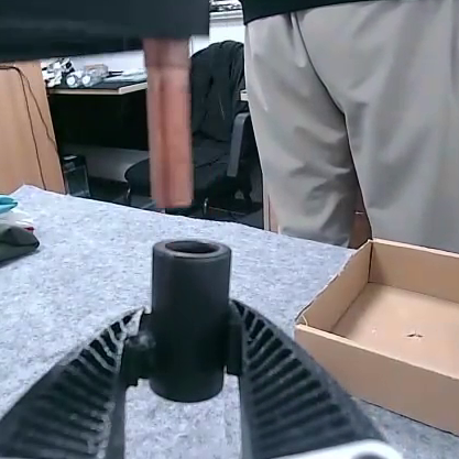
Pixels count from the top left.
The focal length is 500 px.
> I'm curious how wide the black sleeve is.
~1.9 centimeters
> how long the black sleeve is?
~3.9 centimeters
> distance from camera to the black sleeve?
~11.6 centimeters
